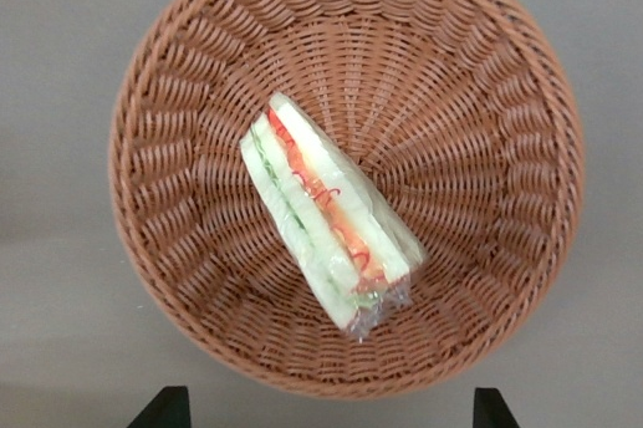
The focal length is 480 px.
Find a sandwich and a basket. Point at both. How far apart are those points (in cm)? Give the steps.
Sandwich: at (331, 228), depth ≈ 25.5 cm
Basket: at (169, 159), depth ≈ 31.9 cm
Offset in the image plane ≈ 12.2 cm
Depth offset = 31.9 − 25.5 = 6.4 cm
Straight-line distance = √(offset in the image plane² + depth offset²) = √(12.2² + 6.4²) = 13.8 cm
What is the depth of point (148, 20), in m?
0.32
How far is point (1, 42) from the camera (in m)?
0.32
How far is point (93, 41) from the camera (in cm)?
32.2
